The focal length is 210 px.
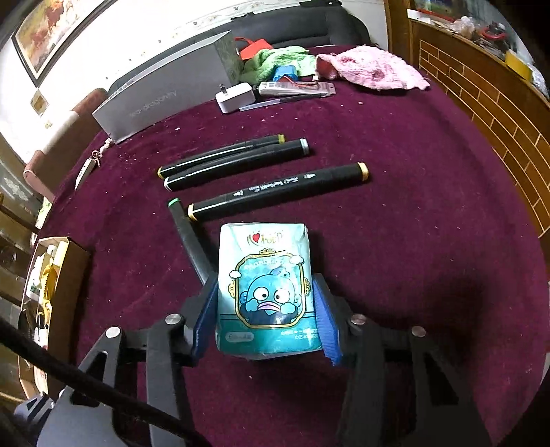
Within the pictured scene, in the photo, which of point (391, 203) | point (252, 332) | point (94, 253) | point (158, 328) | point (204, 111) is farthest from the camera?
point (204, 111)

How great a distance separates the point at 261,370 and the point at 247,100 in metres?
0.295

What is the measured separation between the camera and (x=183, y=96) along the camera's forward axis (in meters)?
0.281

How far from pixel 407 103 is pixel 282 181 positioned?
20.8cm

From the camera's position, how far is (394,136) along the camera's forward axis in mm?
166

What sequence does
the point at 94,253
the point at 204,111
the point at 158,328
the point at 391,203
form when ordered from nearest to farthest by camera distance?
the point at 158,328
the point at 391,203
the point at 94,253
the point at 204,111

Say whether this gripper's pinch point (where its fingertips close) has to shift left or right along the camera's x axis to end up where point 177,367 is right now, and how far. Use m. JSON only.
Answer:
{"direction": "left", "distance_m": 0.029}

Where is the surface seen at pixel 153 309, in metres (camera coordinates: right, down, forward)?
(-0.088, 0.067, 0.143)

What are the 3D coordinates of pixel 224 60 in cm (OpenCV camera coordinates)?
(-5.9, -24.8, 24.3)

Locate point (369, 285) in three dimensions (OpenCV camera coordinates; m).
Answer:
(0.064, 0.036, 0.114)

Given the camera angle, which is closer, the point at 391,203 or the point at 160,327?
the point at 160,327

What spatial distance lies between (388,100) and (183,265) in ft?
0.961

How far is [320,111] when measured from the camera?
211 mm

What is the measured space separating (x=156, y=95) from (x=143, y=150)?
9.8 centimetres

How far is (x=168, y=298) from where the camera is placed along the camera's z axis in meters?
0.145

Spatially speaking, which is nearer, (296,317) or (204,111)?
(296,317)

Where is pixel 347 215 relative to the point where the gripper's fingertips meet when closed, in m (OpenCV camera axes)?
(0.058, -0.044, 0.012)

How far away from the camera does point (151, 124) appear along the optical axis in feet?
1.055

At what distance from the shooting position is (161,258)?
0.545ft

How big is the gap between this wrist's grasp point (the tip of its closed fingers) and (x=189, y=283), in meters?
0.060

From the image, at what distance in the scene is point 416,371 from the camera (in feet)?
0.141

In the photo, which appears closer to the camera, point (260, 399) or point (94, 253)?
point (260, 399)

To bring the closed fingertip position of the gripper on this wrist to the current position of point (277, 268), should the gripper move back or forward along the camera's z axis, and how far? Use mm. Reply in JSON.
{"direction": "back", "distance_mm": 21}

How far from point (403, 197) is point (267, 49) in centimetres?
43.7

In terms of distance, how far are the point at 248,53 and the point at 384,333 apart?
1121 mm

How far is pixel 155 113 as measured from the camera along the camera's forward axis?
0.302m

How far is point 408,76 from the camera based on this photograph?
0.186 m
